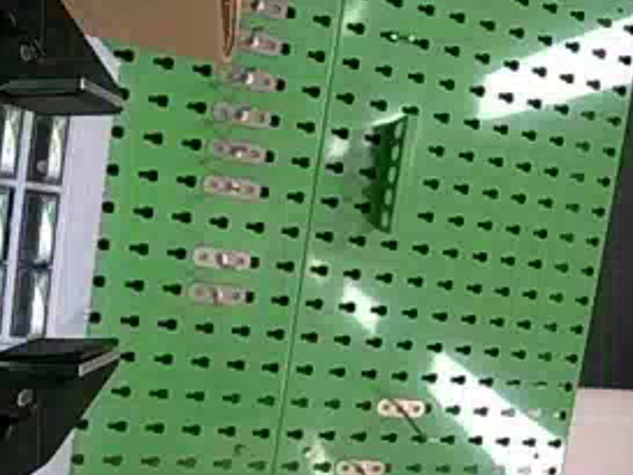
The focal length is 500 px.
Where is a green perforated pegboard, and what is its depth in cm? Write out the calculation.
Location: (420, 230)
Opposite edges: (110, 193), (601, 246)
Size in pixels = √((601 − 110)² + (246 − 193)²) = 494 px
Actual size ≈ 79.2 cm
Depth = focal length × actual size / size in pixels = 500 × 79.2 / 494 = 80.2 cm
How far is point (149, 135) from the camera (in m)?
0.700
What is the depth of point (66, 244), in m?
0.559
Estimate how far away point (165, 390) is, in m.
0.731
